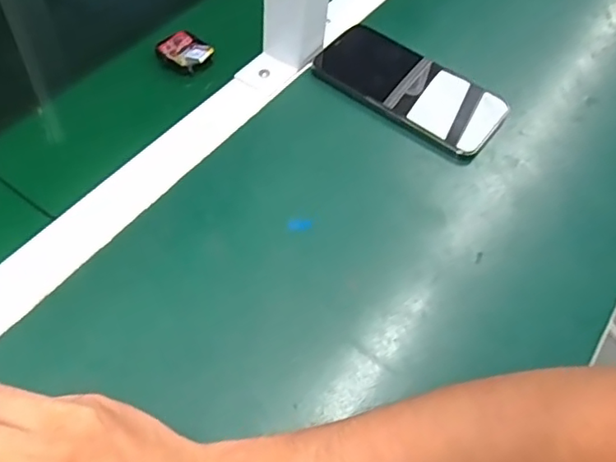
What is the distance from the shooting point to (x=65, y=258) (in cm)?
38.3

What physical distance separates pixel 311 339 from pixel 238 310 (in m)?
0.05

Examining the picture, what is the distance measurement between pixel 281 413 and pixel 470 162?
9.61 inches

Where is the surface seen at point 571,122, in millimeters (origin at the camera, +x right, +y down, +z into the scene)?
(218, -91, 492)

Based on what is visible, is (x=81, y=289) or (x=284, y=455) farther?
(x=81, y=289)

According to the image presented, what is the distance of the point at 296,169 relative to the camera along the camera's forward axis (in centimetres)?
43.9

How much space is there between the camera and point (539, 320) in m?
0.40

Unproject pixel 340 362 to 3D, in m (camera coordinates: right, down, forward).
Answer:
(0.020, 0.082, 0.372)

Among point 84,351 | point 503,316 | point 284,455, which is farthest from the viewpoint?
point 503,316

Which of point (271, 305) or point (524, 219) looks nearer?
point (271, 305)

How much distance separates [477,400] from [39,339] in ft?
0.83

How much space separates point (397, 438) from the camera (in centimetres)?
27.8

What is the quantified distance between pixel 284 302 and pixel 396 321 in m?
0.07

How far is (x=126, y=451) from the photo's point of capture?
0.24 m

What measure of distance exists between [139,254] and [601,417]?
0.929ft

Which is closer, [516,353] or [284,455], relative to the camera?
[284,455]

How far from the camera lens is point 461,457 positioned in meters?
0.28

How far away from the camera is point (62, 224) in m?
0.39

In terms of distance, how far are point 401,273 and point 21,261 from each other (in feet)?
0.82

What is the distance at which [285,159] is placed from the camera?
1.459ft

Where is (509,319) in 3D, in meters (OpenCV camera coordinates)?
(0.132, 0.058, 0.394)

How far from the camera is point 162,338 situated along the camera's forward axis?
369 mm

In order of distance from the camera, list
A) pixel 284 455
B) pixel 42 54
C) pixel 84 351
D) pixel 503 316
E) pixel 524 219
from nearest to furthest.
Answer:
pixel 284 455 < pixel 84 351 < pixel 503 316 < pixel 524 219 < pixel 42 54
